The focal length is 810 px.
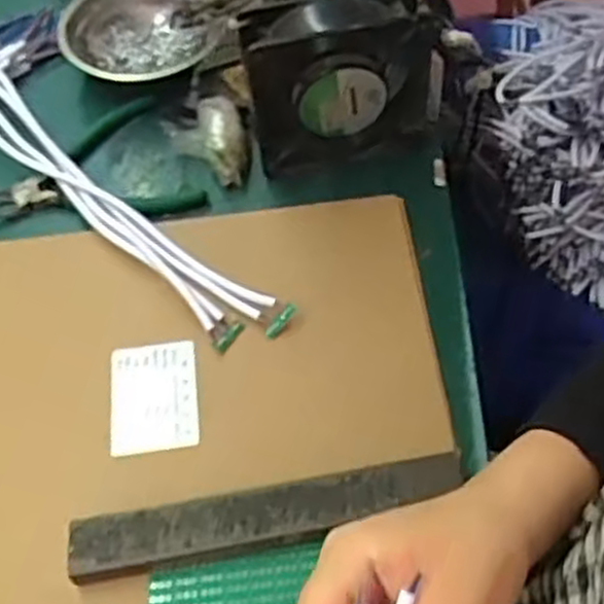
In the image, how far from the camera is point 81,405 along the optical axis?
49.0cm

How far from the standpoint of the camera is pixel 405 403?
18.43 inches

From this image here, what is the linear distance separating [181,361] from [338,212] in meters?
0.147

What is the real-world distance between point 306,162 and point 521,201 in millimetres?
354

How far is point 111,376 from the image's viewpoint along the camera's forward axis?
1.634ft

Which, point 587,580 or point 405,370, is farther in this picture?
point 405,370

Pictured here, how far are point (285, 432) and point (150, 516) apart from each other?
9.0 centimetres

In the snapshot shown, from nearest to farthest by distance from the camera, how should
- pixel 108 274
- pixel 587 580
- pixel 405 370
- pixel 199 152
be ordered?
1. pixel 587 580
2. pixel 405 370
3. pixel 108 274
4. pixel 199 152

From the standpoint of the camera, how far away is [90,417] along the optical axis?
486 mm

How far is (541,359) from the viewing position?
3.413 feet

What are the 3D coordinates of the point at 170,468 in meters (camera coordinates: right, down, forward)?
(-0.075, 0.095, 0.465)

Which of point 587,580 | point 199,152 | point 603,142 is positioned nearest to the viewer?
point 587,580

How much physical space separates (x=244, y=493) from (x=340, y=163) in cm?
26.0

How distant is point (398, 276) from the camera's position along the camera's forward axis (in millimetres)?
517

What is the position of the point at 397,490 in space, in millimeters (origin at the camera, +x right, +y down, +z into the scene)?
(51, 99, 428)

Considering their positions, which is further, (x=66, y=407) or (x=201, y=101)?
(x=201, y=101)

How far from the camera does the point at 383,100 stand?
54.0cm

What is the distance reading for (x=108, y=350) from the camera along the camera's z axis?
505 millimetres

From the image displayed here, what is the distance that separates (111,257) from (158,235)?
0.034 meters

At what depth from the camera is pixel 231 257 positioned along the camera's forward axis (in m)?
0.528

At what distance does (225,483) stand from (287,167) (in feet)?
0.773

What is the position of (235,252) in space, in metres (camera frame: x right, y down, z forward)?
(-0.044, -0.032, 0.531)

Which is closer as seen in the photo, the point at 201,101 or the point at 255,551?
the point at 255,551
